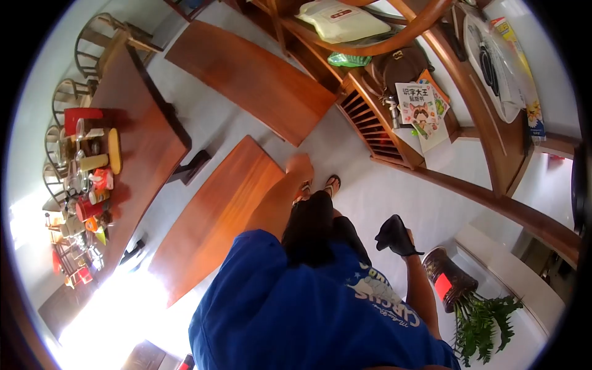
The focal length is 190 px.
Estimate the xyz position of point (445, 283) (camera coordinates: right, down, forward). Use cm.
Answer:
(122.2, 79.5, 106.9)

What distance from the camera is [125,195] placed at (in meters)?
0.693

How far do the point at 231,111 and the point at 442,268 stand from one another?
2.166 metres

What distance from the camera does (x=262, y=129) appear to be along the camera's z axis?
4.262ft

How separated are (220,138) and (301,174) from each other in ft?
3.114

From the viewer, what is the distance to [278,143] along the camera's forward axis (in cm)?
132.0

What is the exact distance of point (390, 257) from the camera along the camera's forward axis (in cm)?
145.2

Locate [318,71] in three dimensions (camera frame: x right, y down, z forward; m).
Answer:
(0.125, -0.719, 1.003)

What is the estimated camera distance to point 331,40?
517 millimetres

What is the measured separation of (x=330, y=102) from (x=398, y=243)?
0.637 metres

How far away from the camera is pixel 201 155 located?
50.28 inches

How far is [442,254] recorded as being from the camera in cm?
132.9

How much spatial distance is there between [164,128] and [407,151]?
943mm

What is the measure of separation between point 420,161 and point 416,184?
0.745 metres

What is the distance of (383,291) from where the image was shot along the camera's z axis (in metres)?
0.317

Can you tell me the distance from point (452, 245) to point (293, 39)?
7.618 feet

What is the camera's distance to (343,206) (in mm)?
1365

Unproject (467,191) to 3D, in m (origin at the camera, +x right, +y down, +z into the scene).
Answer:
(0.573, 0.010, 0.451)
